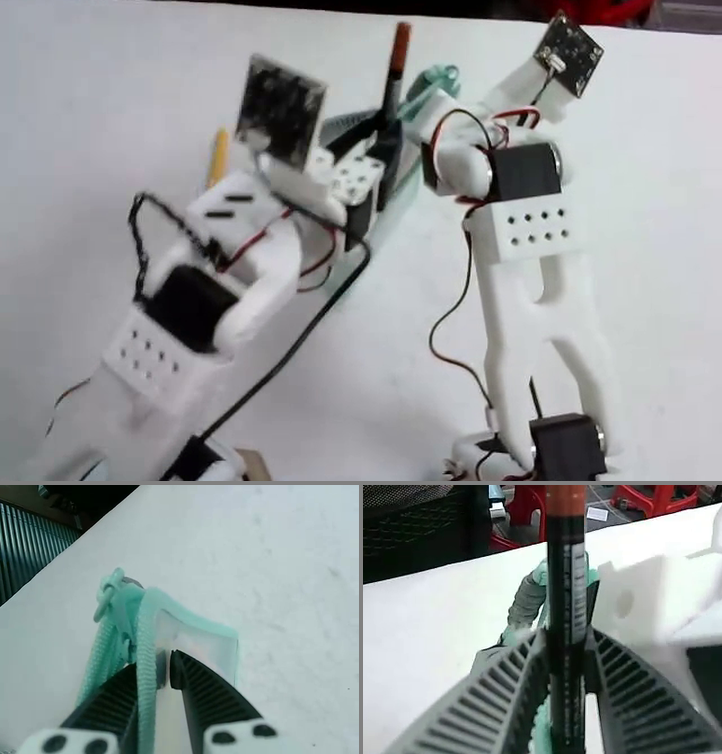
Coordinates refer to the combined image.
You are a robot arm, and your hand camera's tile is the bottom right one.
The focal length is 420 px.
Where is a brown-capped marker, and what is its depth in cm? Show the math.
Location: (564, 520)
Endpoints: (547, 590), (587, 590)
Apparent size = 587 - 547 = 40 px
Physical size: about 1.2 cm
Depth = focal length * physical size / apparent size = 420 * 1.2 / 40 = 12.6 cm
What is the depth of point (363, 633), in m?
0.432
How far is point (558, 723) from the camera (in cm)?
13.4
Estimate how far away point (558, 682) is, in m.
0.129
